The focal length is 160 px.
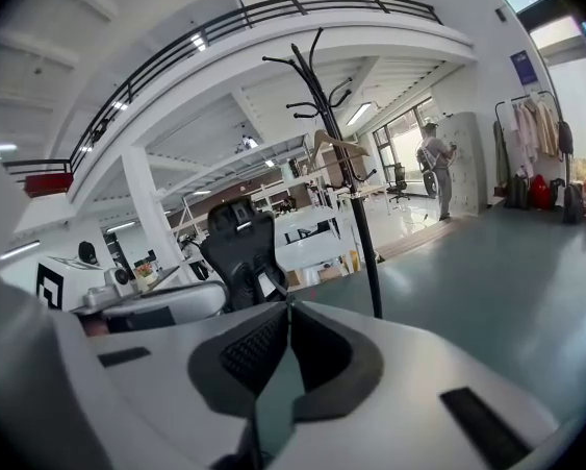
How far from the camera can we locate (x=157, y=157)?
225.7 cm

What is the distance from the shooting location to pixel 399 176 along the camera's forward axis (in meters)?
4.221

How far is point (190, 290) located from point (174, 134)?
3.153 m

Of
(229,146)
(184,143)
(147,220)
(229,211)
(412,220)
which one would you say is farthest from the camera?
(229,146)

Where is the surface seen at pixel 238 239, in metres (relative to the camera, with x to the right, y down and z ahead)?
(-0.332, 0.027, 0.933)

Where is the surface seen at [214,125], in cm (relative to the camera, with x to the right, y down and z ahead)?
(-142.3, -199.5, 231.3)

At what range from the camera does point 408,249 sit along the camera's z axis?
1876 mm

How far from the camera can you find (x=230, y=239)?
893mm

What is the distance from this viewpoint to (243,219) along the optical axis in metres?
0.867

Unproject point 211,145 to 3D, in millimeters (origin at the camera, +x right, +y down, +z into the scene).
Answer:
(-1869, -2058, 3049)

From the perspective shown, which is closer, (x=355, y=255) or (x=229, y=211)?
(x=229, y=211)

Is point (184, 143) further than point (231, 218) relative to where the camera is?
Yes

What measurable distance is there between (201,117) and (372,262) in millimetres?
2916

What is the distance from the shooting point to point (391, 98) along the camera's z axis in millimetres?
2910

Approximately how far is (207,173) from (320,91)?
1446mm

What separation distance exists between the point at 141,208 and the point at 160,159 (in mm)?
1605

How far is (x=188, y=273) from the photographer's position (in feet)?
6.017

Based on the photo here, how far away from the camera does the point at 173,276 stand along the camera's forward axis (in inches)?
55.52

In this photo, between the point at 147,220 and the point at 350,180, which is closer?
the point at 350,180

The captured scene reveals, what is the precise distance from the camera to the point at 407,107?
116.11 inches

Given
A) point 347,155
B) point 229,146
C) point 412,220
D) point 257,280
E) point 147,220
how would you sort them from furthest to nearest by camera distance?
point 229,146 → point 412,220 → point 147,220 → point 257,280 → point 347,155

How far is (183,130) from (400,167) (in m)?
5.541

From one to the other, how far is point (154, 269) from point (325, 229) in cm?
227.5
